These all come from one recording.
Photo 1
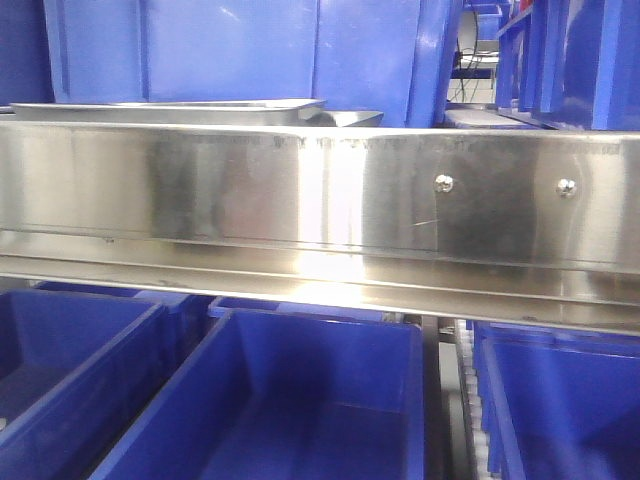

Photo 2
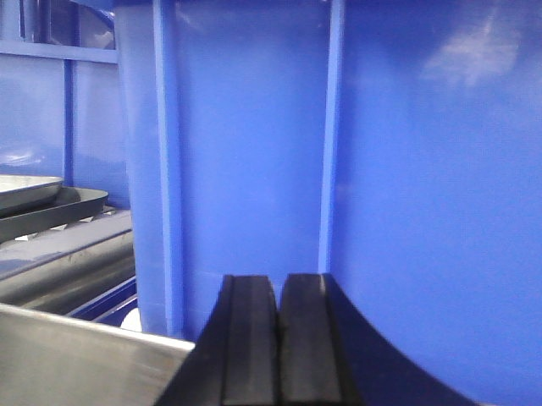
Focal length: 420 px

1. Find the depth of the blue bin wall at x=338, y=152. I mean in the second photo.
6.7 inches.
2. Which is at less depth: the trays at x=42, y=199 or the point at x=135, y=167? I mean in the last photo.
The point at x=135, y=167.
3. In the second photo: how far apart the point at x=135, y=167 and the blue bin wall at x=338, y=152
3.8 inches.
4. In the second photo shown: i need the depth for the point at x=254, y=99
7.0 inches.
